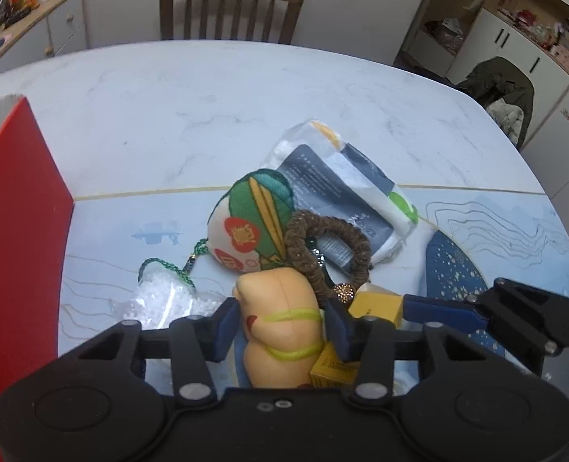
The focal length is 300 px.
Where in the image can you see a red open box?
(14, 235)

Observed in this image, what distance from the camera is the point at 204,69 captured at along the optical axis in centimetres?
32.8

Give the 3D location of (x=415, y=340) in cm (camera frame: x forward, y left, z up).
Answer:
(8.9, -4.4, -3.7)

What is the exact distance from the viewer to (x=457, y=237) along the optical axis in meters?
0.26

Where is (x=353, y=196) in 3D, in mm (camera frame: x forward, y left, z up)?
(196, -46, 23)

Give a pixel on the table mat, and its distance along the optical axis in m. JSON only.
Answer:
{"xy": [138, 243], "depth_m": 0.195}

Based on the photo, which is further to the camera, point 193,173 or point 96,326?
point 193,173

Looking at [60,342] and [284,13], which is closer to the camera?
[60,342]

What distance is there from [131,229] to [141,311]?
0.07 meters

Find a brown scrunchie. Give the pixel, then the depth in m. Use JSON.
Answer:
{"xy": [331, 221], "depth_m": 0.189}

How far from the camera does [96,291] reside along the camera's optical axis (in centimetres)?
16.9

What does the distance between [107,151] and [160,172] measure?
0.211 feet

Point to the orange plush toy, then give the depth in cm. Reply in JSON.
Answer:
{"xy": [281, 315], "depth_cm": 13.8}

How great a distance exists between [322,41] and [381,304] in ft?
3.78

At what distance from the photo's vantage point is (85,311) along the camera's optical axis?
16.0cm

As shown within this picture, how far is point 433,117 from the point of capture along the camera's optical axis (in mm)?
386

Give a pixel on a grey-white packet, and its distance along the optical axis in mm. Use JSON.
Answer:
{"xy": [343, 187], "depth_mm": 196}

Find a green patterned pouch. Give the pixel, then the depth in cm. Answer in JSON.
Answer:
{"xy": [259, 219], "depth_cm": 15.7}

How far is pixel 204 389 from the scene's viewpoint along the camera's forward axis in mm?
60

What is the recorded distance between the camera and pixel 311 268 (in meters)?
0.16

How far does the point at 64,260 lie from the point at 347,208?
20.7 centimetres

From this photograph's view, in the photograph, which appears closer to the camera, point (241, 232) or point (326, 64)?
point (241, 232)

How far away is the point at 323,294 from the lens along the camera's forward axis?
167 mm
